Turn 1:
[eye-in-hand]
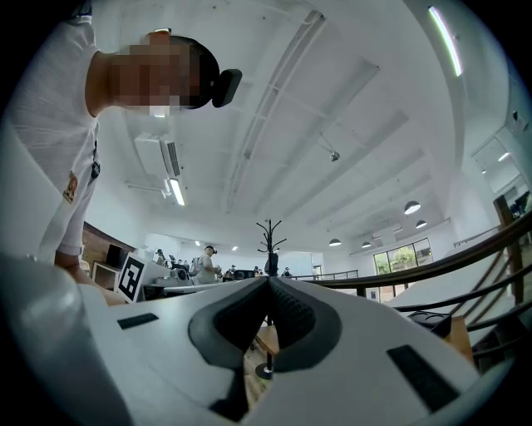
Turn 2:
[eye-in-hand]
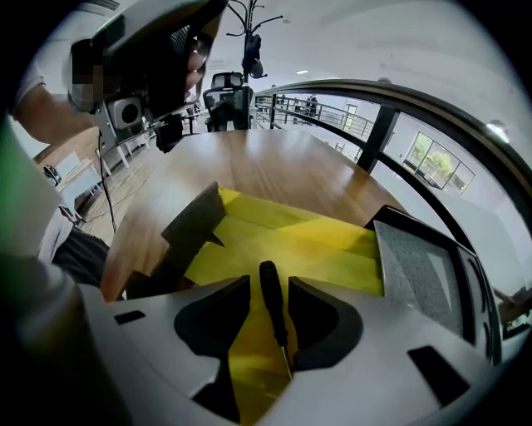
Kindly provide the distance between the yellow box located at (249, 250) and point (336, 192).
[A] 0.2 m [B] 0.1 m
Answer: [A] 0.2 m
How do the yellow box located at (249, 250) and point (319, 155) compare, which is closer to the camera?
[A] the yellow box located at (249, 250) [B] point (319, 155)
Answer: [A] the yellow box located at (249, 250)
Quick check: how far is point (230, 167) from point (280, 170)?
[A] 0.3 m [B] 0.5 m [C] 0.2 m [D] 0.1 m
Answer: [D] 0.1 m
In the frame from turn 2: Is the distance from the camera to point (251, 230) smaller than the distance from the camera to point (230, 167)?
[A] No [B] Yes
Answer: [B] Yes
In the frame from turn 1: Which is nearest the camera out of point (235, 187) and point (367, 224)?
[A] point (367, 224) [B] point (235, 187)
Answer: [B] point (235, 187)
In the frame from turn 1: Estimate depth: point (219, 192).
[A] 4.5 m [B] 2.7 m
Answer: [A] 4.5 m
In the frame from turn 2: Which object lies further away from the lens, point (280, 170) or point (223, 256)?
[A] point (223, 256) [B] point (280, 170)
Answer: [B] point (280, 170)
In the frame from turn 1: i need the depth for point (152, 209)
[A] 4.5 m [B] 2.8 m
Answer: [A] 4.5 m
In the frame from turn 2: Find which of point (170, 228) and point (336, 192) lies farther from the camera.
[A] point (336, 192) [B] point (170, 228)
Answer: [A] point (336, 192)
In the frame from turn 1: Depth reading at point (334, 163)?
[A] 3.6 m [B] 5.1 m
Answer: [A] 3.6 m
